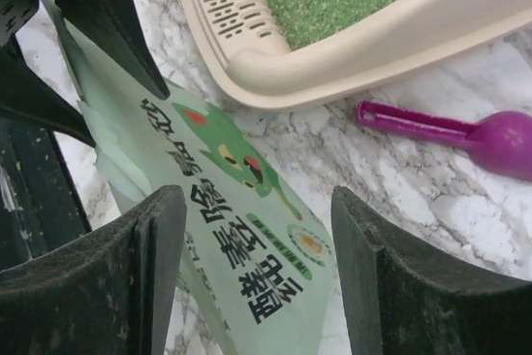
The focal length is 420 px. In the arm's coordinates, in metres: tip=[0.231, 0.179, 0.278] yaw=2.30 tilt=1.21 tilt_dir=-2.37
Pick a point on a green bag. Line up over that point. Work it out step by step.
Green bag: pixel (256, 257)
Going straight down, the gripper lands at: (301, 253)
Gap right in the image: about -0.014 m
Gap up in the image: about -0.016 m
Image right, in the arm's axes = (cos(yaw), sin(yaw)) = (cos(2.30), sin(2.30)) = (-0.666, 0.746)
Image up, in the arm's axes = (-sin(yaw), cos(yaw)) = (-0.746, -0.666)
Move = gap right * image right + gap up * image up = -0.014 * (-0.666, 0.746) + (-0.016) * (-0.746, -0.666) = (0.021, 0.000) m
Target = tip + move = (0.231, 0.179) + (0.021, 0.000) = (0.252, 0.179) m
Length of the move = sqrt(0.021^2 + 0.000^2) = 0.021 m
Lined up to begin with (within 0.02 m)? 0.021 >= 0.02, so no
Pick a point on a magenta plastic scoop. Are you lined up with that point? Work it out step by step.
Magenta plastic scoop: pixel (516, 145)
Going straight down, the gripper lands at: (301, 253)
Gap right in the image: about 0.194 m
Gap up in the image: about 0.085 m
Image right, in the arm's axes = (cos(yaw), sin(yaw)) = (cos(2.30), sin(2.30)) = (-0.666, 0.746)
Image up, in the arm's axes = (-sin(yaw), cos(yaw)) = (-0.746, -0.666)
Move = gap right * image right + gap up * image up = 0.194 * (-0.666, 0.746) + 0.085 * (-0.746, -0.666) = (-0.193, 0.088) m
Target = tip + move = (0.231, 0.179) + (-0.193, 0.088) = (0.038, 0.267) m
Length of the move = sqrt((-0.193)^2 + 0.088^2) = 0.212 m
Lined up (within 0.02 m)? 0.212 >= 0.02, so no
